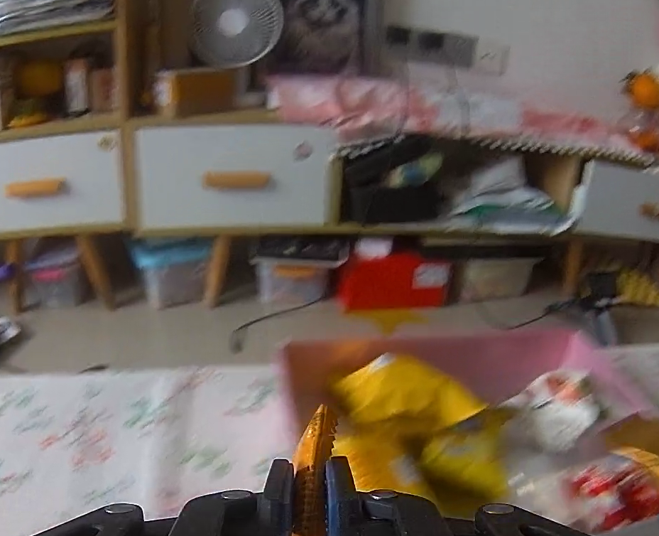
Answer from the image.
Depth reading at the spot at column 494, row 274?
1.200 m.

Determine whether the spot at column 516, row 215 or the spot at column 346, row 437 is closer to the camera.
The spot at column 346, row 437.

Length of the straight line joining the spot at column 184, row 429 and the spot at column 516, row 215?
0.926 m.

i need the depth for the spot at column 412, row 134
1.002 m.

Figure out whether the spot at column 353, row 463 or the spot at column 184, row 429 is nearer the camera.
The spot at column 353, row 463.

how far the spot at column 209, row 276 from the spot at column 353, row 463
0.894 m.

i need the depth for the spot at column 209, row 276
1.116 m.

